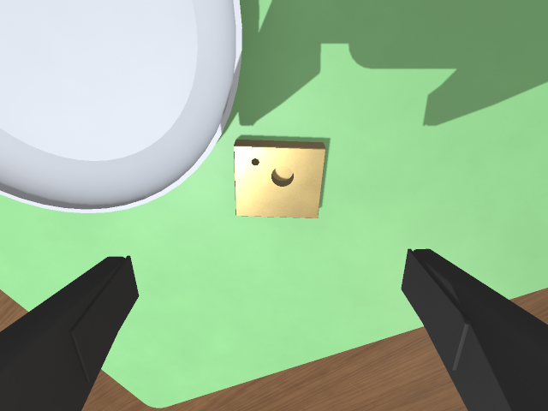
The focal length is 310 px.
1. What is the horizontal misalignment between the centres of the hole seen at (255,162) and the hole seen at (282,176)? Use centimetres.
2.1
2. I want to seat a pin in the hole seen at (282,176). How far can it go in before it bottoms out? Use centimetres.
1.0
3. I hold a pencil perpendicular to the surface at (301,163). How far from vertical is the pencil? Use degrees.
0
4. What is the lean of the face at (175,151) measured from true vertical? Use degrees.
56
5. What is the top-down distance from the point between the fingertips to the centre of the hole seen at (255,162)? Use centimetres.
1.2
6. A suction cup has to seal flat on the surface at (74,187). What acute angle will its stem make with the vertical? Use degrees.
40
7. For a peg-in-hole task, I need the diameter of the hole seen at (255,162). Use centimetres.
0.5
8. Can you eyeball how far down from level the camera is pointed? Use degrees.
61
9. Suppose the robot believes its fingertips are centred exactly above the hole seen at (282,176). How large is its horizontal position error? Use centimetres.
1.1
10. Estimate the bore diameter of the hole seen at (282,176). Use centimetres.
1.6
